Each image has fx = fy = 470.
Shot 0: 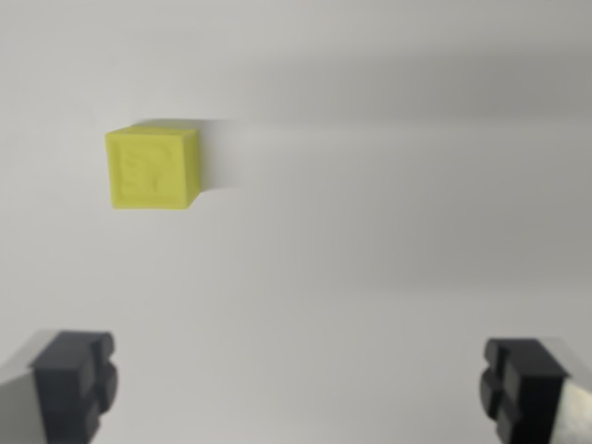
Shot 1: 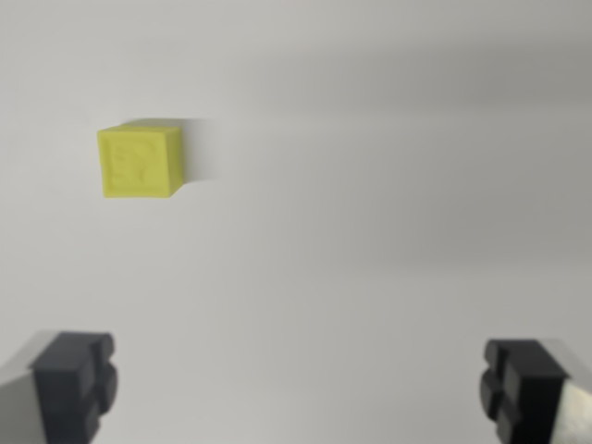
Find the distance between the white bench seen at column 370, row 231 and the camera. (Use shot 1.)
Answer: ~455 millimetres
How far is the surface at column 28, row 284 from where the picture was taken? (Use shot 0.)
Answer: ~413 millimetres
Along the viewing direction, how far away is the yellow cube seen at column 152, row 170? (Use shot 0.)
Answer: ~339 millimetres
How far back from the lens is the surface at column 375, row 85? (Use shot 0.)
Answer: ~371 millimetres
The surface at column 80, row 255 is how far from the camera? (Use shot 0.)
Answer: ~406 millimetres
